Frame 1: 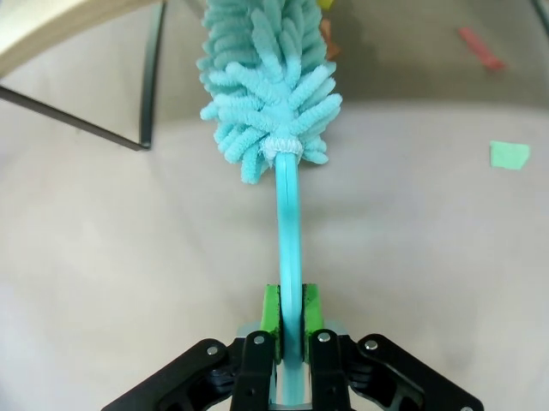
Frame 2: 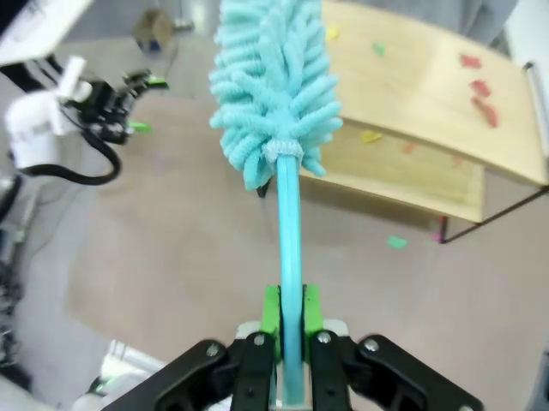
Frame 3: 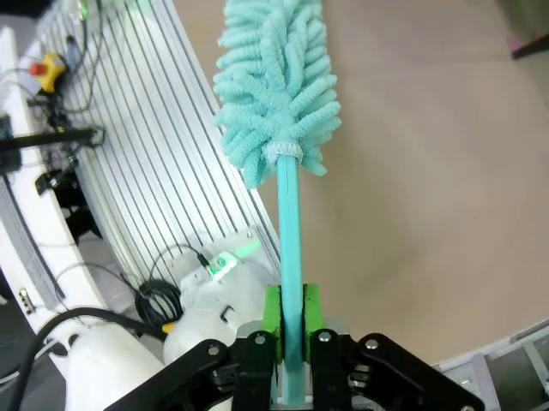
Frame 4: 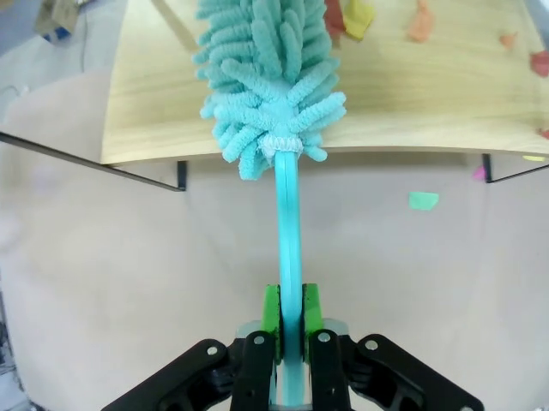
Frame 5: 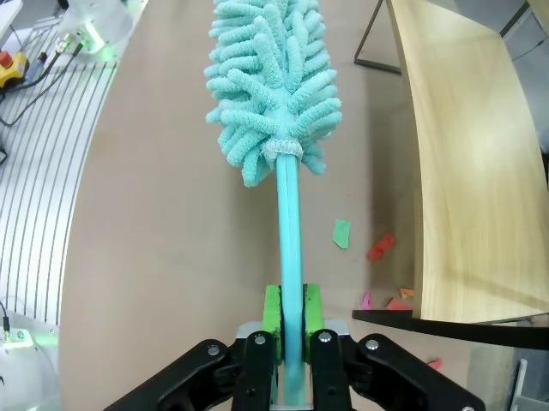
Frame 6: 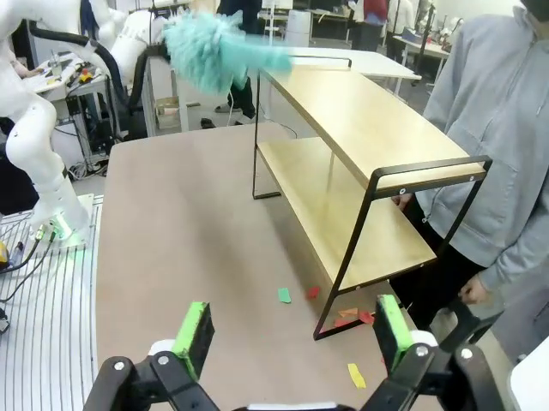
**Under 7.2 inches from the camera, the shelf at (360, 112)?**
No.

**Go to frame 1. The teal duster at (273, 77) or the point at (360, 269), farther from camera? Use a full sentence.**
Comparing the teal duster at (273, 77) with the point at (360, 269), the object at greater depth is the point at (360, 269).

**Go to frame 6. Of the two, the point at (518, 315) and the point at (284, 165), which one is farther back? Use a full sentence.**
Of the point at (518, 315) and the point at (284, 165), the one with the larger depth is the point at (518, 315).

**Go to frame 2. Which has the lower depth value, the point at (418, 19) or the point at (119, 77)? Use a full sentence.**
For the point at (418, 19) versus the point at (119, 77), closer to the camera is the point at (418, 19).

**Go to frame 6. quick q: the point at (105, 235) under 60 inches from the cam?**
Yes.

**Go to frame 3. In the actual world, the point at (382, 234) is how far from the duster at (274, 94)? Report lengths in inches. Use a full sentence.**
The estimated distance from the duster at (274, 94) to the point at (382, 234) is 12.0 inches.

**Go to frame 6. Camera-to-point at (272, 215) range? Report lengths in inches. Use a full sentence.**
The distance between the lens and the point at (272, 215) is 29.5 inches.

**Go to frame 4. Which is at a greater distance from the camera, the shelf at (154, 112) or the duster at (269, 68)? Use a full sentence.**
Between the duster at (269, 68) and the shelf at (154, 112), the one that lies farther from the camera is the shelf.

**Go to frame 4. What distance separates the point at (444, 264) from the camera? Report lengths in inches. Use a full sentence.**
Along the camera's viewing axis, the point at (444, 264) is 13.4 inches out.

